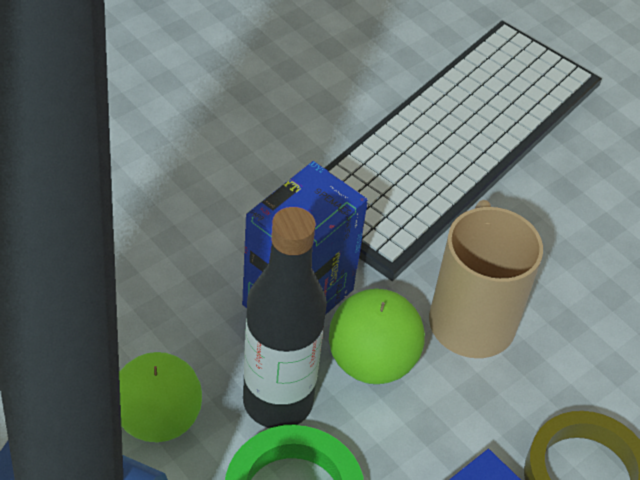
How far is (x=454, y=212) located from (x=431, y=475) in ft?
0.90

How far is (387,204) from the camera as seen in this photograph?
1.17 meters

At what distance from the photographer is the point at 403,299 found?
1037 millimetres

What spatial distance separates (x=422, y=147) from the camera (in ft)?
4.00

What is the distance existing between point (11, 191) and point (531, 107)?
817 millimetres

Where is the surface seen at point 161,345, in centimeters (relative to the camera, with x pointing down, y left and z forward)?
(9.1, 13.7, 106.9)

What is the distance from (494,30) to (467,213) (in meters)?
0.37

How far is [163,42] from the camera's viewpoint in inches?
51.53

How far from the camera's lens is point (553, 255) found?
116.5 cm

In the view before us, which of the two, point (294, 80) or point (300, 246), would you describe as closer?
point (300, 246)

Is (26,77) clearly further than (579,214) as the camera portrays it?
No

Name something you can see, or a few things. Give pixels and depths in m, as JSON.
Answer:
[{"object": "bottle", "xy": [284, 326], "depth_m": 0.915}, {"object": "keyboard", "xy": [456, 141], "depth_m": 1.225}]

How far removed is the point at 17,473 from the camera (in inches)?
28.75

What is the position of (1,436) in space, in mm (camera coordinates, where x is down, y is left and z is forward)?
(159, 257, 1003)

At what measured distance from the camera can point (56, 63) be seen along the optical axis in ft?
1.60

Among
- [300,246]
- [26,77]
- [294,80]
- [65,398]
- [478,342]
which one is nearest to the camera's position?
[26,77]

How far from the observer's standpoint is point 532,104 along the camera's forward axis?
1266mm

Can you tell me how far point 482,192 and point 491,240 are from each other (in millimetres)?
127
